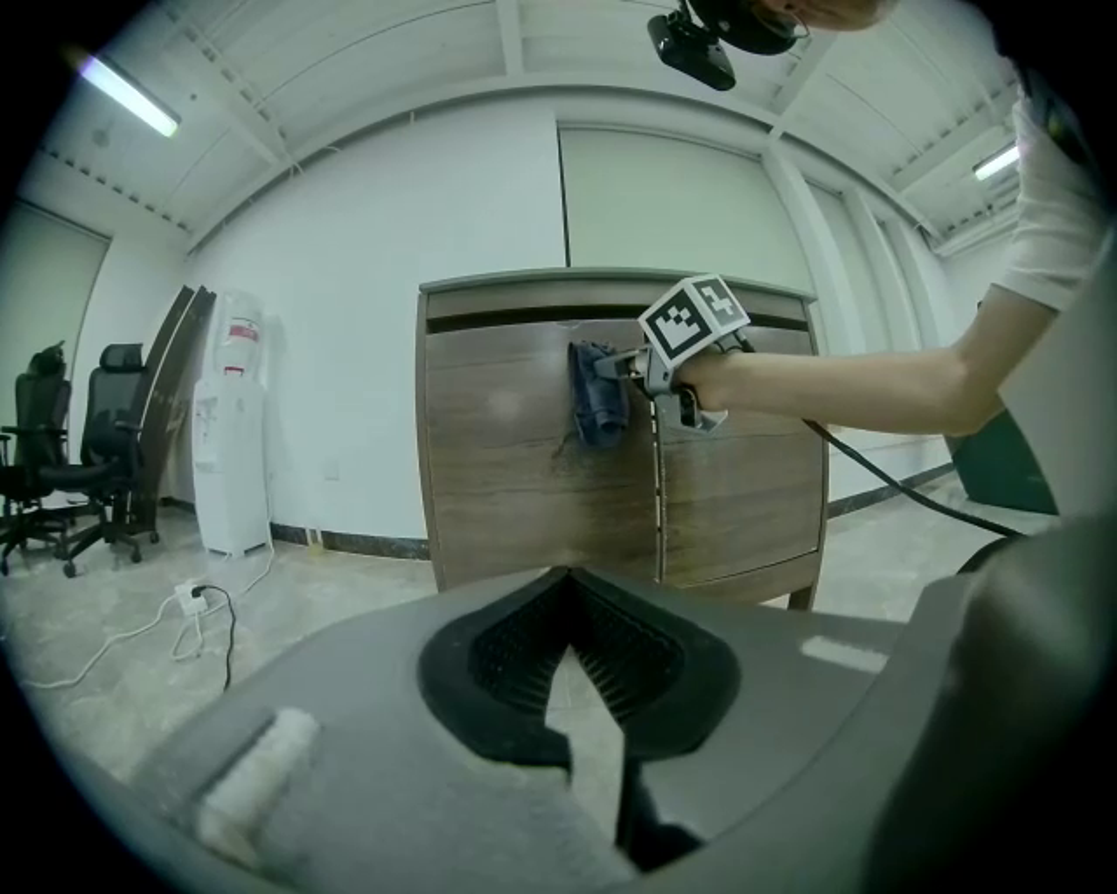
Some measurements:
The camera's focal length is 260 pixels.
(1) From this vantage point, how far off is the cloth?
A) 15 inches B) 30 inches C) 7 inches D) 3 inches
Solution: A) 15 inches
(2) Teleop here, how wide is the cloth so I can set the jaws?
A) 6 inches B) 3 inches C) 2 inches D) 12 inches
Solution: B) 3 inches
